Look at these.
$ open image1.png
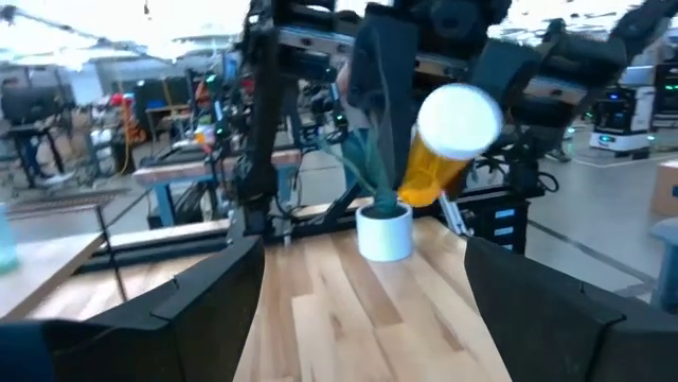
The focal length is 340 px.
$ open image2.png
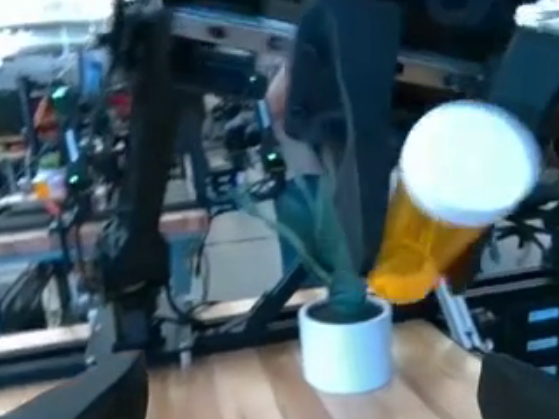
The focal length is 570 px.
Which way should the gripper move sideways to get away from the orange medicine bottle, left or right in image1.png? Left.
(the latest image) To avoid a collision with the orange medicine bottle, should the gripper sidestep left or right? Left.
